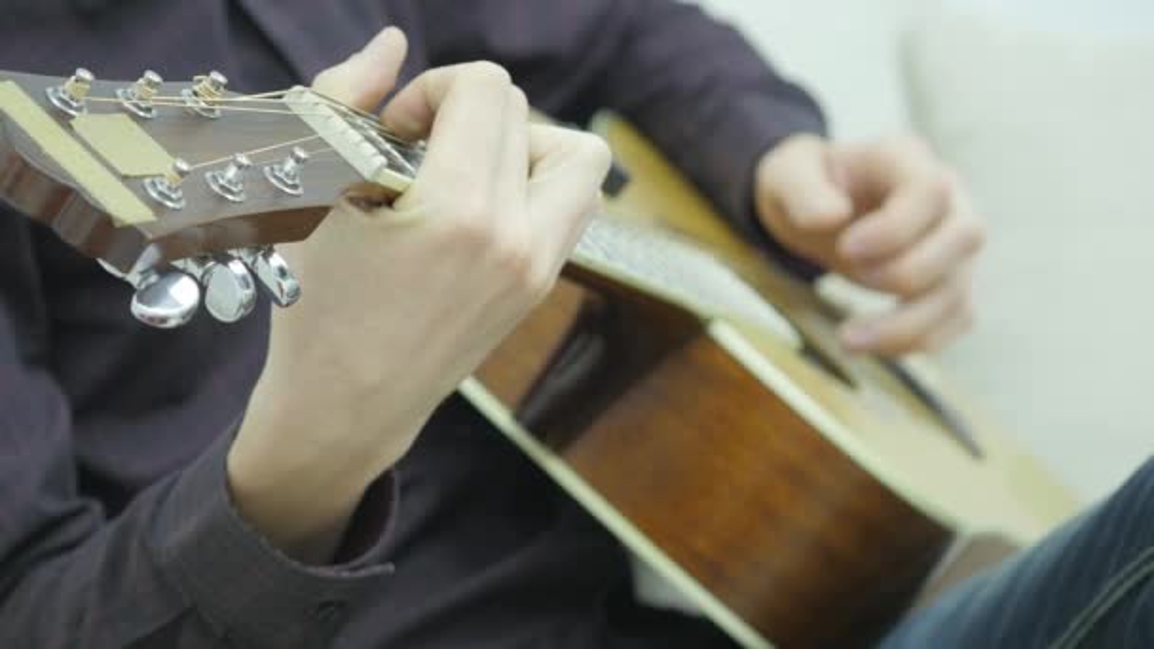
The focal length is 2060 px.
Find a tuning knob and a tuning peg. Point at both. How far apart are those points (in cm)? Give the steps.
Tuning knob: pixel (223, 287), depth ≈ 79.5 cm
Tuning peg: pixel (160, 296), depth ≈ 75.6 cm
Offset in the image plane ≈ 1.7 cm
Depth offset = 79.5 − 75.6 = 3.9 cm
Total distance = √(offset in the image plane² + depth offset²) = √(1.7² + 3.9²) = 4.3 cm
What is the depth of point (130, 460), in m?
1.145
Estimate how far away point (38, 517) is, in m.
1.060
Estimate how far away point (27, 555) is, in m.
1.078
